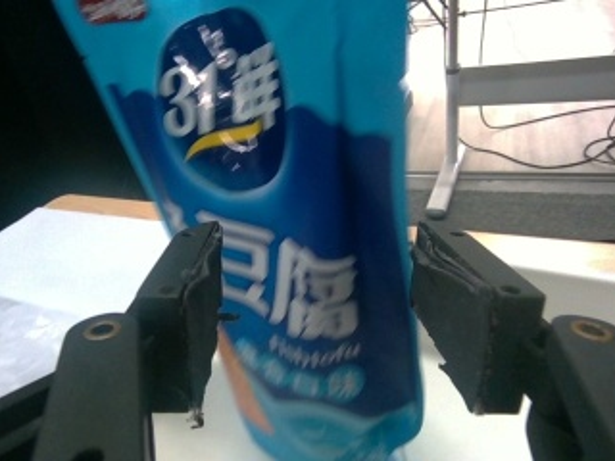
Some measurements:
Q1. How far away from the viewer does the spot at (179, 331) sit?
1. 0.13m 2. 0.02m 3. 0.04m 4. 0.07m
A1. 4.

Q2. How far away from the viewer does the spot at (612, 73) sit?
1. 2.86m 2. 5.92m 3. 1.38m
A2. 3.

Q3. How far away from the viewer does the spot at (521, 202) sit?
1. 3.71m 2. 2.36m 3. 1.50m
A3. 3.

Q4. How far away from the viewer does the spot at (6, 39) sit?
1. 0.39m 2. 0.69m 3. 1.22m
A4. 3.

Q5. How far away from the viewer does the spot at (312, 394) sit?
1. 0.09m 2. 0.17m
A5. 2.

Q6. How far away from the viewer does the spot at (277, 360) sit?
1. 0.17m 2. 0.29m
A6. 1.

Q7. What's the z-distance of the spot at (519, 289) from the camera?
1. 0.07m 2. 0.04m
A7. 1.

